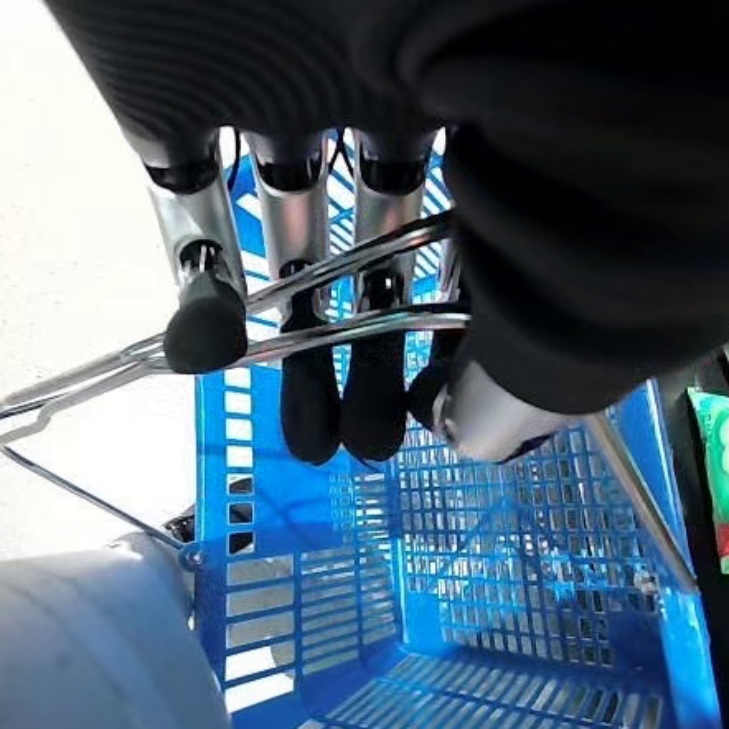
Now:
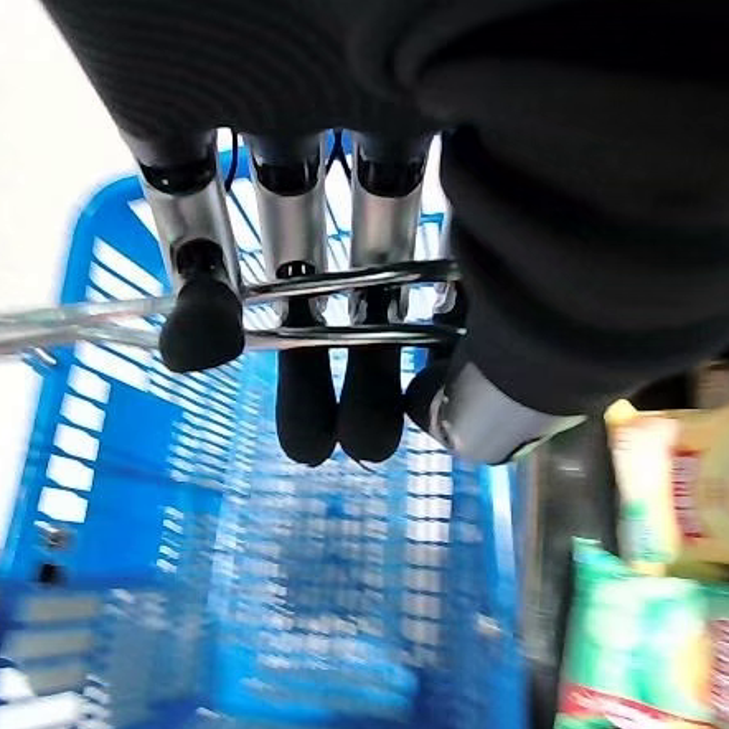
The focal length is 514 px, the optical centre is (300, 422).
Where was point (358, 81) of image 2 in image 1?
on the gripper
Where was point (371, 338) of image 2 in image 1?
moved
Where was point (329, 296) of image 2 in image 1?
moved
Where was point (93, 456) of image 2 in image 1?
[237, 422]
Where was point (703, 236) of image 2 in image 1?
on the gripper
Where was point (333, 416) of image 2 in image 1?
on the gripper
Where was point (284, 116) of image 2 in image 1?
on the gripper
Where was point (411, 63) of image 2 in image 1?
on the gripper
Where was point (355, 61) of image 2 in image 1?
on the gripper
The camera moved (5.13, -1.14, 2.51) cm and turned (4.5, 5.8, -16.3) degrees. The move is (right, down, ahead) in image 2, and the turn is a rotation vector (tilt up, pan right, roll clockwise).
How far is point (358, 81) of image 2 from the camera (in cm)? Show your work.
In image 1: it moves with the camera, so can't triangulate
Depth by eye ≈ 6.1 cm
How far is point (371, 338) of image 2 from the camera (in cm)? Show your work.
In image 1: it moved, so can't triangulate
Depth by eye ≈ 13.2 cm
